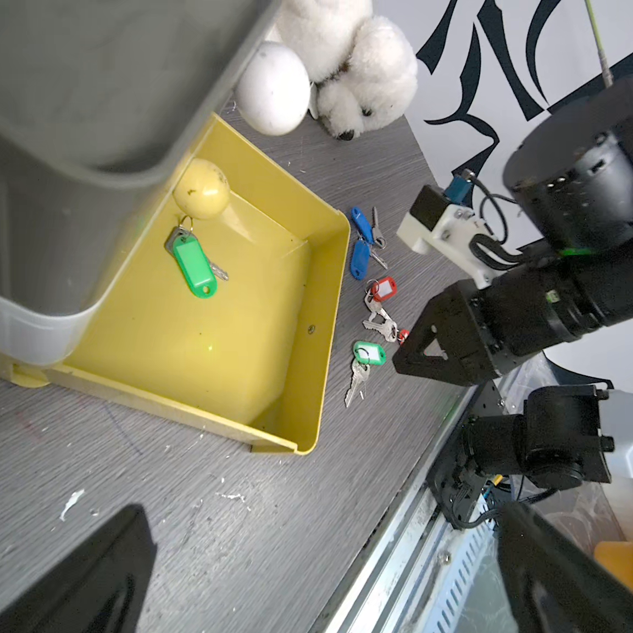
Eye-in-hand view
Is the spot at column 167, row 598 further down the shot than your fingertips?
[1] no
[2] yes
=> 2
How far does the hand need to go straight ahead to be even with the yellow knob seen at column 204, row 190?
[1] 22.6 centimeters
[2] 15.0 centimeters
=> 1
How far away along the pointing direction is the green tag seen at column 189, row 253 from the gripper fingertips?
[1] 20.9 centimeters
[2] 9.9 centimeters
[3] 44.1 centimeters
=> 1
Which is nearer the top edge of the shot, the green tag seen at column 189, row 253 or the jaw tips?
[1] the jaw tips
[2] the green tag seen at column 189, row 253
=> 2
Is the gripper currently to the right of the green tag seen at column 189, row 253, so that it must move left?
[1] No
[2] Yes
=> 2
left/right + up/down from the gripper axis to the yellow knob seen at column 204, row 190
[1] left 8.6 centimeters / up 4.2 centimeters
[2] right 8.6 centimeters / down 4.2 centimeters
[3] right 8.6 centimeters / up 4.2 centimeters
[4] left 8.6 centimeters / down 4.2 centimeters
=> 1
